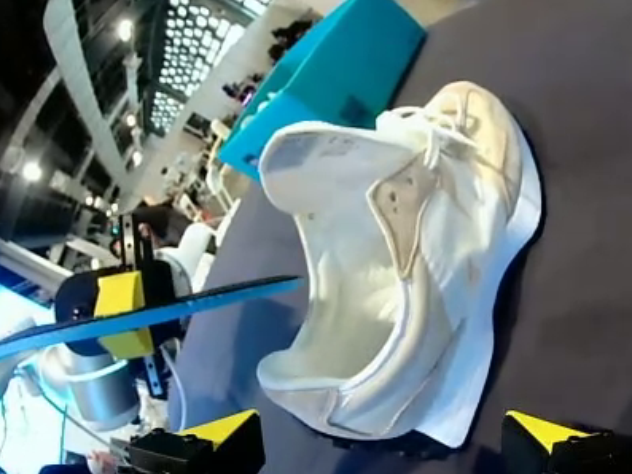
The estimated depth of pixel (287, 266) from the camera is 48.0 cm.
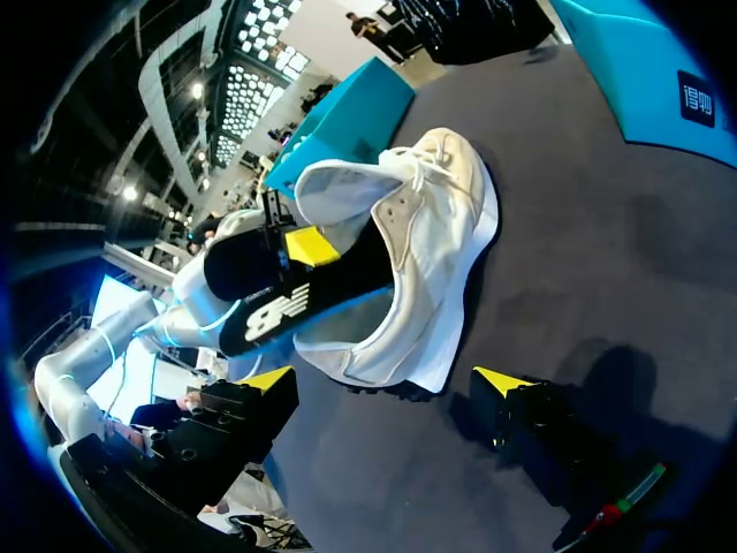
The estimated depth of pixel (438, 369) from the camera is 18.8 cm.
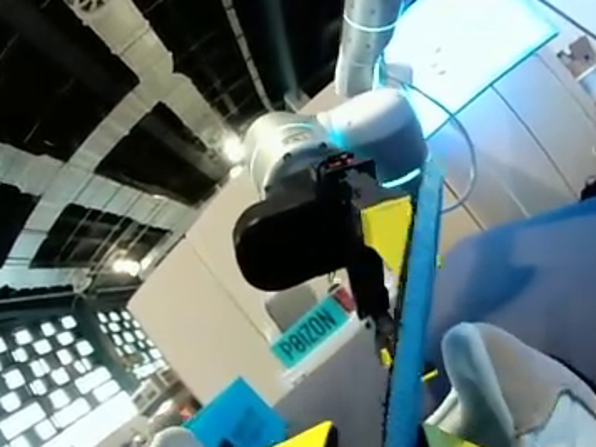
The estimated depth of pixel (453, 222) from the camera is 203.8 cm.
